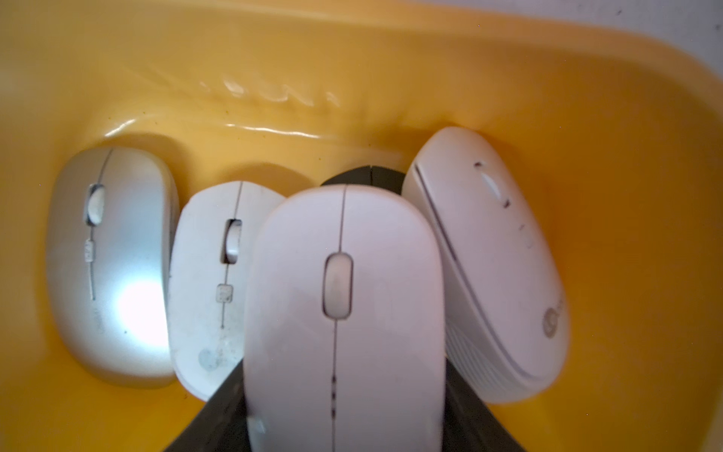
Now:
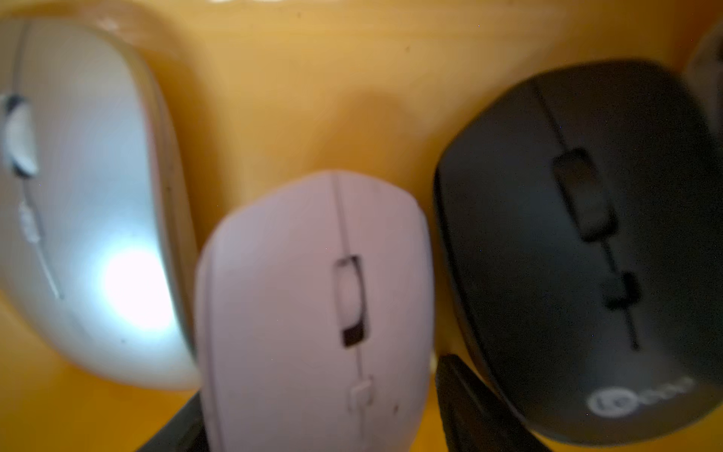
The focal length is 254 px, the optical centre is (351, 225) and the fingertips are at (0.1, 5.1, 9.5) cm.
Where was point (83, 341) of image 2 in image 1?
[97, 334]
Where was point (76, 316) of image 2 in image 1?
[99, 312]
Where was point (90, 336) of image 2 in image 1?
[104, 328]
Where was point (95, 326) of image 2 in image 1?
[110, 321]
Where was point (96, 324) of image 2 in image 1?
[111, 320]
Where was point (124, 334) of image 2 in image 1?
[126, 328]
